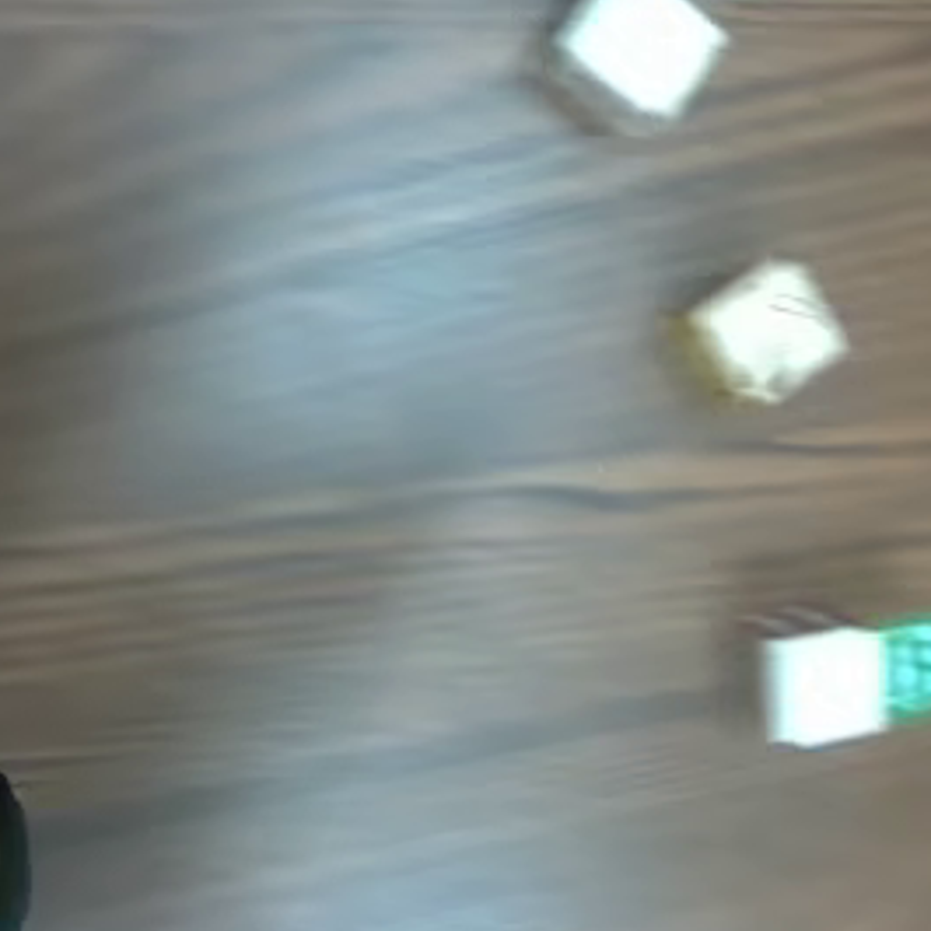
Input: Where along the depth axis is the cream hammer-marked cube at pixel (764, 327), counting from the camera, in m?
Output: 0.309 meters
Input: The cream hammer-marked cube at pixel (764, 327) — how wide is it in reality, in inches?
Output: 1.5 inches
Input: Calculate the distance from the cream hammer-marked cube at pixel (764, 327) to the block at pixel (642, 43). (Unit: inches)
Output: 3.2 inches
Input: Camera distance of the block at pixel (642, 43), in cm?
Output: 29.1 centimeters
